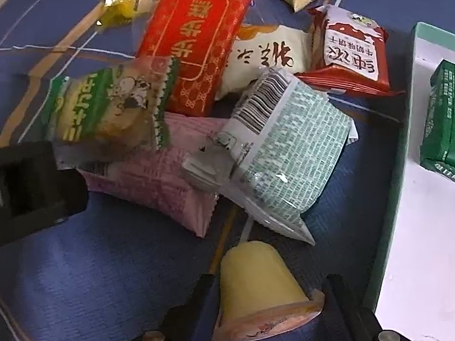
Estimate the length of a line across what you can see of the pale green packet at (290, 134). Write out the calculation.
True span ~ 6.6 cm
Endpoints: (245, 210), (316, 91)
Span in pixels = sqrt((316 - 245)**2 + (210 - 91)**2) = 139 px
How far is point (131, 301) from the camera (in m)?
0.138
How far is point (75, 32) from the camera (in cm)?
21.6
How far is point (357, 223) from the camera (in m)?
0.144
